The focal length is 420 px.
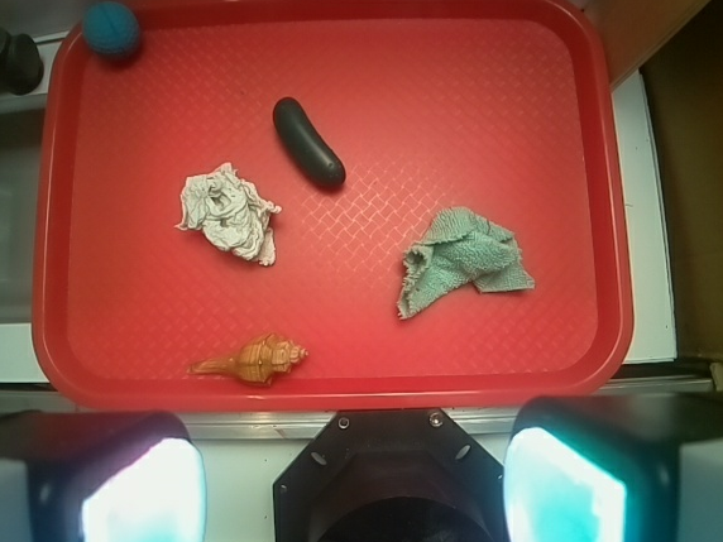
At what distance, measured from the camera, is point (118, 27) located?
28.6 centimetres

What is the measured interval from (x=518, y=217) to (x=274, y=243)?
174 mm

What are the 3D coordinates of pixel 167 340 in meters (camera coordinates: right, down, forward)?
(-0.137, 0.049, 0.285)

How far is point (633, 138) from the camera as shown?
0.321m

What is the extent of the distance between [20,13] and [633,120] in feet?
1.653

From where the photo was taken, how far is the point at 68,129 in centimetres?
29.7

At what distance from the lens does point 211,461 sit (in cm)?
28.2

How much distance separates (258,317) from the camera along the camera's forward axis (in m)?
0.288

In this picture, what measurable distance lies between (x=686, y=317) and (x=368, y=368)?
23.8 cm

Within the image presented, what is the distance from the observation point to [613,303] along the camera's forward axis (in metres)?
0.289

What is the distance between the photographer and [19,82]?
0.313 meters

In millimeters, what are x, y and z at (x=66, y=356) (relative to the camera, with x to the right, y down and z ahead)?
(-212, 61, 279)

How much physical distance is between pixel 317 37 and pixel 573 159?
8.32 inches

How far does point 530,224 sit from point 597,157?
70 millimetres

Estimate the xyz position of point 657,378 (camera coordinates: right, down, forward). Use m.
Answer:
(0.218, 0.078, 0.299)

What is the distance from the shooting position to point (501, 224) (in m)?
0.300

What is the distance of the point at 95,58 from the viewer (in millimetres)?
309

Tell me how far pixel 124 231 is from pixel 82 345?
0.088m
